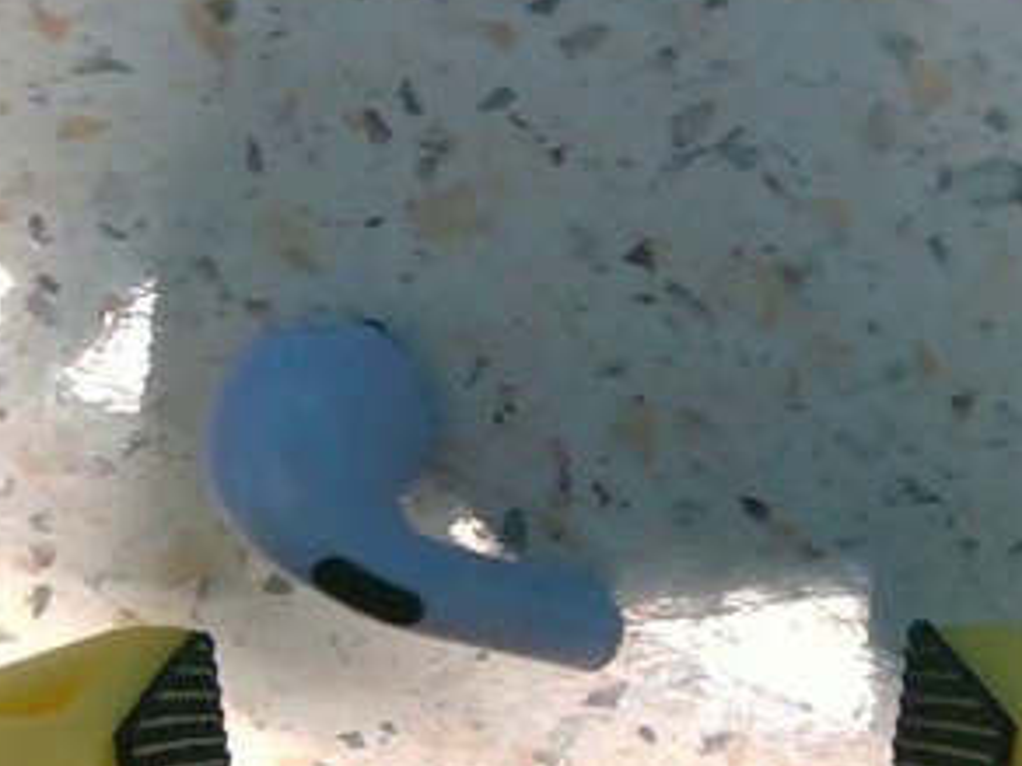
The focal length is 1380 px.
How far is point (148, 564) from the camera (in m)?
0.104
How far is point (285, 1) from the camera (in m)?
0.091
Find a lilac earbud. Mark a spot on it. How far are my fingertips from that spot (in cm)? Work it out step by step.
Where the fingertips would meet: at (557, 694), depth ≈ 9.3 cm
Lilac earbud: at (316, 431), depth ≈ 9.1 cm
Ahead = object depth − fingertip depth = 9.1 − 9.3 = -0.2 cm
Right of the fingertips ≈ -1.6 cm
Down from the fingertips ≈ -1.8 cm
Distance = √(ahead² + right² + down²) = √((-0.2)² + (-1.6)² + (-1.8)²) = 2.4 cm
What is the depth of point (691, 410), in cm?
9.6
